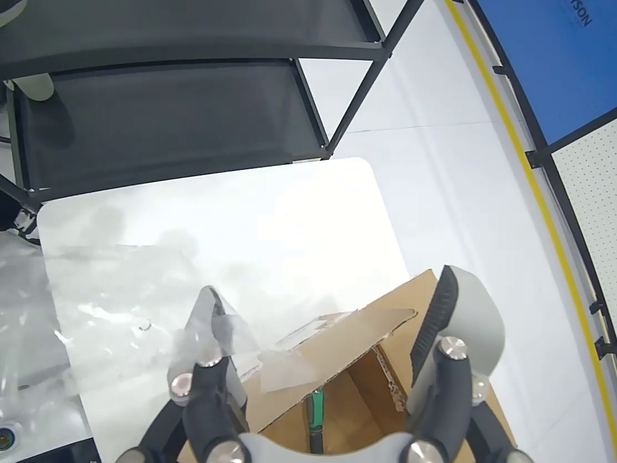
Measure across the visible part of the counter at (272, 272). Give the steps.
Physical size ≈ 57.8 cm
Endpoints: (64, 344), (393, 231)
Size in the image = sqrt((393 - 64)^2 + (344 - 231)^2) = 348 px
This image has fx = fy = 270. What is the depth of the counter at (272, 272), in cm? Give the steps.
Depth = focal length * physical size / size in the image = 270 * 57.8 / 348 = 44.8 cm
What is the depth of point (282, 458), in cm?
6.2
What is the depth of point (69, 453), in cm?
63.7
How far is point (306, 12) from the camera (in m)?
0.490
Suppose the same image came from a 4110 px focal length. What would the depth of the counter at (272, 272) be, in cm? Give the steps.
Depth = focal length * physical size / size in the image = 4110 * 57.8 / 348 = 682.6 cm
